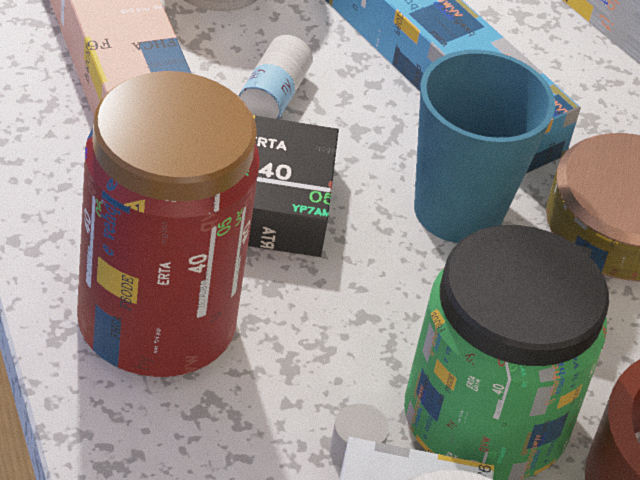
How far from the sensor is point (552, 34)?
1.133m

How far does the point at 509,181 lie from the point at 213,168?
20.4 cm

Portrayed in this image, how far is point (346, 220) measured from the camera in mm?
1003

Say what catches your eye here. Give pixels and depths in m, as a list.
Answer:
- battery (277, 76): 1.037 m

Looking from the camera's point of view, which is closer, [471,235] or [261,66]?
[471,235]

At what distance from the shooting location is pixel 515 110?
991mm

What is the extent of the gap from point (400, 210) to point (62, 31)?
225 millimetres

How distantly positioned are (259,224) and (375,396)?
0.368 ft

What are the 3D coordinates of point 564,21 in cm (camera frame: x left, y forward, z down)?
(-14.8, 114.3, -13.3)

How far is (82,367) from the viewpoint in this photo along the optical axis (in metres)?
0.912

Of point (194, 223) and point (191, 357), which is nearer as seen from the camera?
point (194, 223)

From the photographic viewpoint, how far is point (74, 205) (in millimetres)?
986

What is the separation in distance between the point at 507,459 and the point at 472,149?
161 millimetres

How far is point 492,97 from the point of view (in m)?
0.995

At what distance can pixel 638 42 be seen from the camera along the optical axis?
111.6 cm

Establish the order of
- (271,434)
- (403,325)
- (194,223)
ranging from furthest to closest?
(403,325) > (271,434) > (194,223)

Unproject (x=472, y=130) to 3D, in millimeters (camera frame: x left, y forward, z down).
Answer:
(-82, 1010, -59)

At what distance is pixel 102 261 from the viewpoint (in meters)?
0.863
